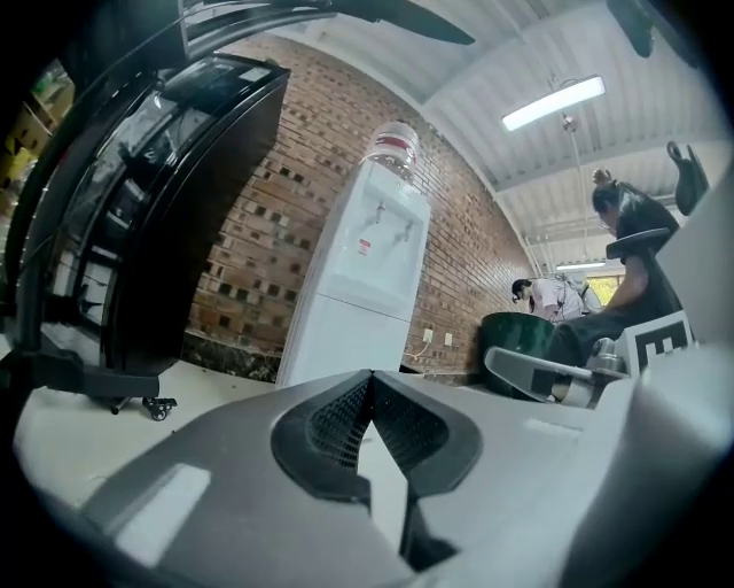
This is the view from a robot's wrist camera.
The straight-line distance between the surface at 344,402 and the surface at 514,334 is 1.651 m.
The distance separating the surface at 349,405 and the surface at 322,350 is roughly 0.307 m.
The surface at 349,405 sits 0.083 m from the camera.
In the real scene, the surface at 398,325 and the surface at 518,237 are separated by 3.675 m, point to point.
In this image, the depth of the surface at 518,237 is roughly 2.604 m.
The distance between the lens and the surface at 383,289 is 0.422 m.
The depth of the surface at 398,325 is 0.478 m.
